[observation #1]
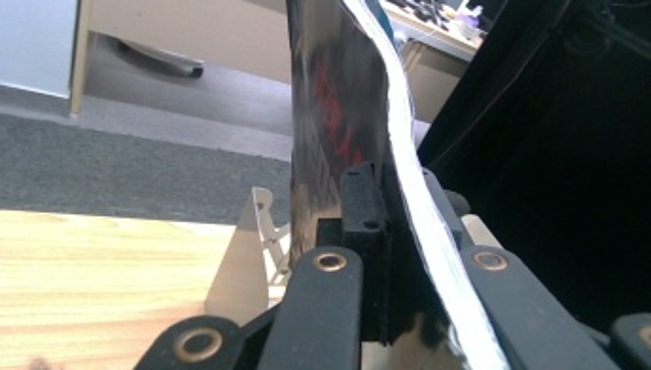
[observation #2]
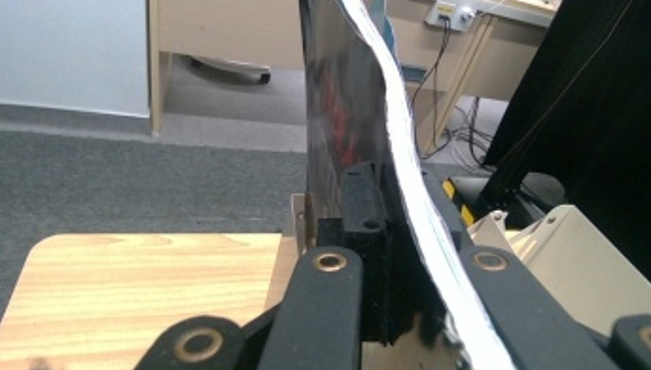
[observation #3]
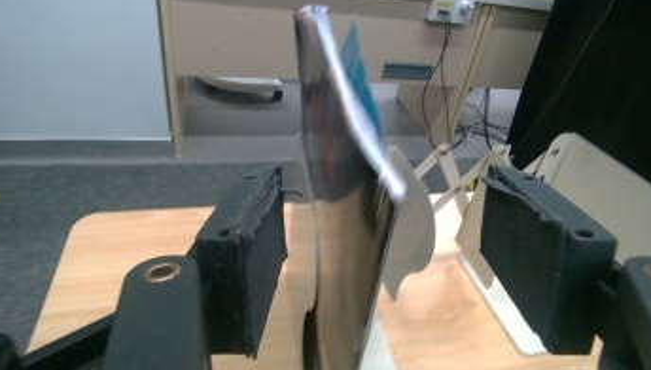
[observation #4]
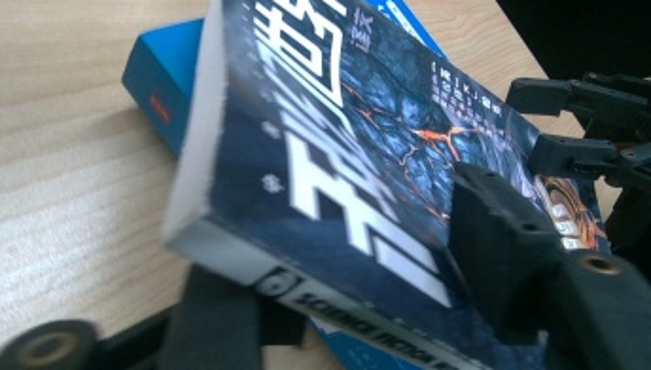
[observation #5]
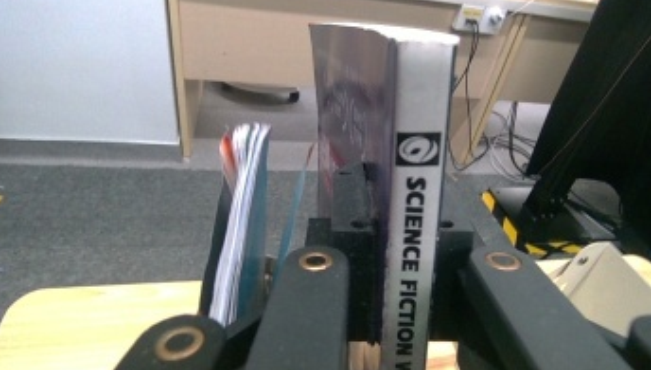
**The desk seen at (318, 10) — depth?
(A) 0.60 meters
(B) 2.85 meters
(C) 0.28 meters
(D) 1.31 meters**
D

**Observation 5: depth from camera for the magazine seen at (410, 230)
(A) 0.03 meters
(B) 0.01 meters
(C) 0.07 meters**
C

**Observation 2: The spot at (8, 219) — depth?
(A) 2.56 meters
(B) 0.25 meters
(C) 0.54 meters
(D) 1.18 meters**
D

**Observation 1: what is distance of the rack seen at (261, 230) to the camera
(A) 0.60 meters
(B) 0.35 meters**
B

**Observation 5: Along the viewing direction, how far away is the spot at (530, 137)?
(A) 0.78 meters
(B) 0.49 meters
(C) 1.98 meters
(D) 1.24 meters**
C

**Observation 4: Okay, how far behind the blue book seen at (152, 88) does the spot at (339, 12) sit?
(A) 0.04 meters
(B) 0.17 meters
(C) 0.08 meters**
A

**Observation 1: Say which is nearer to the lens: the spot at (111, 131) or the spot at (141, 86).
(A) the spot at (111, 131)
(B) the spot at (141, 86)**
A

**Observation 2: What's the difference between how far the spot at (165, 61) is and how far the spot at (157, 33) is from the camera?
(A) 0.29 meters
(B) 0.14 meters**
A

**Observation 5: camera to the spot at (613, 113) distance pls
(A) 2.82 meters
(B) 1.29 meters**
B

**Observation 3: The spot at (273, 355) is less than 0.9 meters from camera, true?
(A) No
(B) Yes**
B

